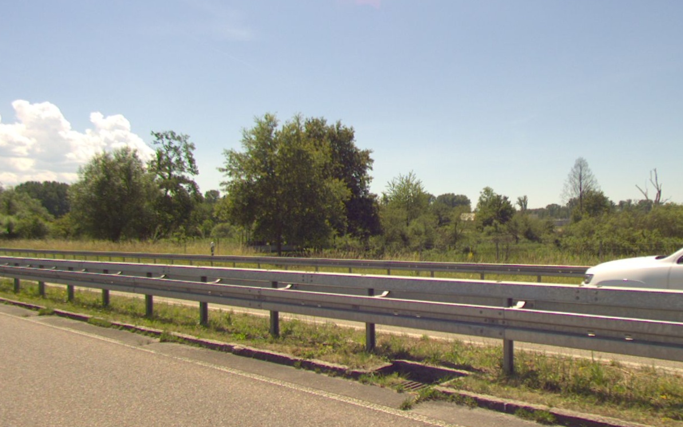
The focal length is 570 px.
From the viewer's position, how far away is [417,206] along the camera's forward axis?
2844 inches

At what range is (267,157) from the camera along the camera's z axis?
40.1 m

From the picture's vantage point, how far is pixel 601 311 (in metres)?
5.30

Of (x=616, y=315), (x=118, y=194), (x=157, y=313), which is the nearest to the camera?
(x=616, y=315)

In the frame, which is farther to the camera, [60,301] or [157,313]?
[60,301]

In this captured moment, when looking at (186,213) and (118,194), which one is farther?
(186,213)

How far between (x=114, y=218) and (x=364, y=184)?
1037 inches

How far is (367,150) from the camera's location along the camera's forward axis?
196 ft

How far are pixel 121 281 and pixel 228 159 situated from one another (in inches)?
1151

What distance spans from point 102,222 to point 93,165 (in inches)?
237

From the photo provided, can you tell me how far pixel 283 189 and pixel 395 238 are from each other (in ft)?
64.9

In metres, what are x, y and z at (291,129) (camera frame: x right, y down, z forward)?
(-3.30, -5.46, 39.34)

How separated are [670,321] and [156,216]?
219 feet

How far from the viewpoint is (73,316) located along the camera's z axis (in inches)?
454

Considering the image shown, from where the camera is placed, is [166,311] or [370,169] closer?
[166,311]

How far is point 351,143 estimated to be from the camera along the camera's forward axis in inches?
2435

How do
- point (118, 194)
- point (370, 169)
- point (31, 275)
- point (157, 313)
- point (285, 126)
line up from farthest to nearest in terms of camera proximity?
point (118, 194)
point (370, 169)
point (285, 126)
point (31, 275)
point (157, 313)

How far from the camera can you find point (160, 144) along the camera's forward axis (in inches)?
3184

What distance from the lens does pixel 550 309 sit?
4999 mm

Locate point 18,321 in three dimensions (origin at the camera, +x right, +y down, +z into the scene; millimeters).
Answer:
(-5853, 1941, 11215)

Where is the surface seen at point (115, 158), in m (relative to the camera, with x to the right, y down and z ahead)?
(-24.69, -5.88, 66.83)

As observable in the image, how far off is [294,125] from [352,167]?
16736 millimetres

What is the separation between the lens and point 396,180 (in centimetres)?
7250
